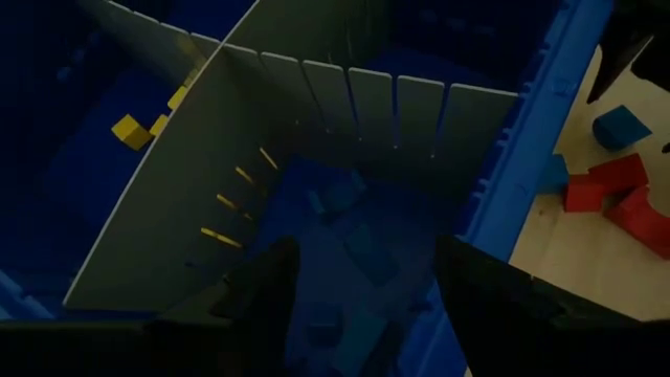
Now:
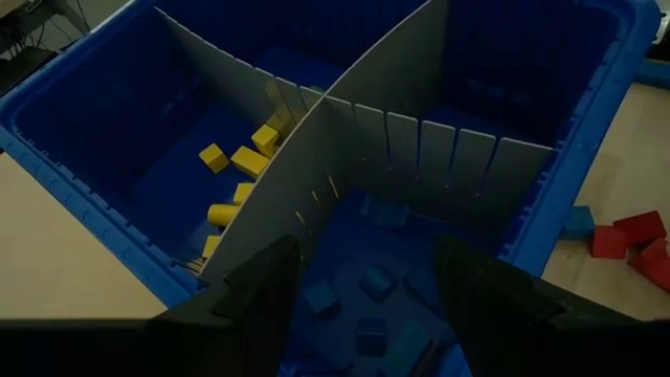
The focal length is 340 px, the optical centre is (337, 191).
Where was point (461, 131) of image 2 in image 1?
[399, 79]
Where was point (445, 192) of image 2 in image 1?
[395, 154]
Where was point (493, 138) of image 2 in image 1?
[441, 85]
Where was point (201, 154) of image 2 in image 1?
[114, 128]
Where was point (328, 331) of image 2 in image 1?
hidden
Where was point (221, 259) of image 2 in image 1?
[96, 274]
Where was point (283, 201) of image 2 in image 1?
[190, 187]
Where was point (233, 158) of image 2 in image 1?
[152, 131]
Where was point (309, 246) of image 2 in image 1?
[246, 230]
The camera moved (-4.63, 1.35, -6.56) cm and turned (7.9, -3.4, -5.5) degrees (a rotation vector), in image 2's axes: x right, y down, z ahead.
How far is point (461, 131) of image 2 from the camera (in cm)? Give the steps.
Same point in image 1: (399, 79)
Lens distortion: small
Corrected for the turn = (399, 79) rotated by (-7.9, 3.4, 5.5) degrees = (426, 135)
Parallax in x = 426 - 461 = -35 px
Pixels from centre = 426 - 337 = 89 px
Depth = (focal length * move right - pixels from centre * move ahead) / parallax = (340 * (-4.63) - 89 * (-6.56)) / (-35) = (-1574.2 - (-583.84)) / (-35) = -990.36 / (-35) = 28.3 cm
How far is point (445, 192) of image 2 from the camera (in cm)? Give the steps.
Same point in image 1: (395, 154)
Lens distortion: small
Corrected for the turn = (395, 154) rotated by (-7.9, 3.4, 5.5) degrees = (417, 208)
Parallax in x = 417 - 445 = -28 px
Pixels from centre = 417 - 337 = 80 px
Depth = (focal length * move right - pixels from centre * move ahead) / parallax = (340 * (-4.63) - 80 * (-6.56)) / (-28) = (-1574.2 - (-524.8)) / (-28) = -1049.4 / (-28) = 37.5 cm
